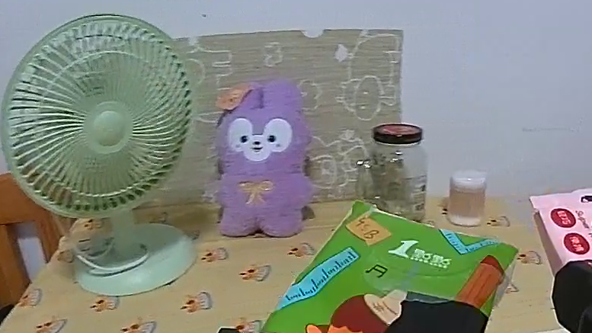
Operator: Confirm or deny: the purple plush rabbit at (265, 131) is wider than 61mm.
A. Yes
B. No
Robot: A
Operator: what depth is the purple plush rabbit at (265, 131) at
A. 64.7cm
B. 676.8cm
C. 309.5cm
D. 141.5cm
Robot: A
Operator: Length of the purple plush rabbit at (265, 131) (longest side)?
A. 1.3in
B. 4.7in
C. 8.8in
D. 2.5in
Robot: C
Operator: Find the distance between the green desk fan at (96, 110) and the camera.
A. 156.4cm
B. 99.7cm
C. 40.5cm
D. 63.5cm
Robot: C
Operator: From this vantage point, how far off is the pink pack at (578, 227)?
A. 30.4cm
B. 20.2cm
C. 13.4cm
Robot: C
